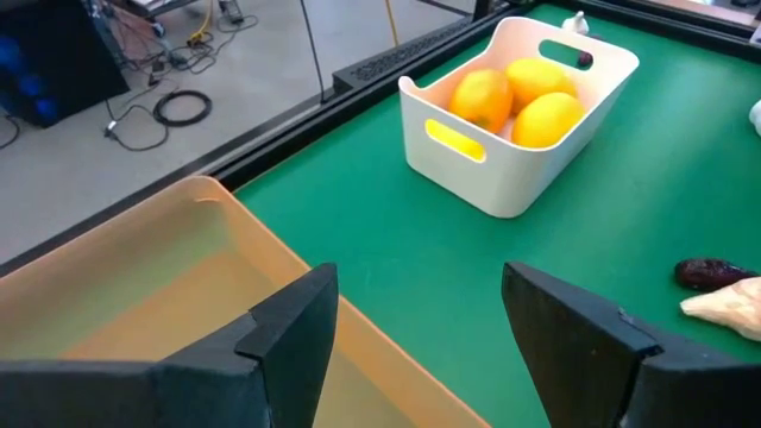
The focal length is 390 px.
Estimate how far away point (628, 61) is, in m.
0.340
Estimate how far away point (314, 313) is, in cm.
8.3
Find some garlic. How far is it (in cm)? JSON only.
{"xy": [728, 307], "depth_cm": 25.0}
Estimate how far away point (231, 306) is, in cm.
27.0
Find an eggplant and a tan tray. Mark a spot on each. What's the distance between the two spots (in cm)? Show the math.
Eggplant: pixel (706, 275), depth ≈ 26.8 cm
Tan tray: pixel (99, 302), depth ≈ 25.2 cm
Difference across the image ≈ 41.5 cm
Depth difference = 26.8 − 25.2 = 1.6 cm
Straight-line distance = √(difference across the image² + depth difference²) = √(41.5² + 1.6²) = 41.5 cm
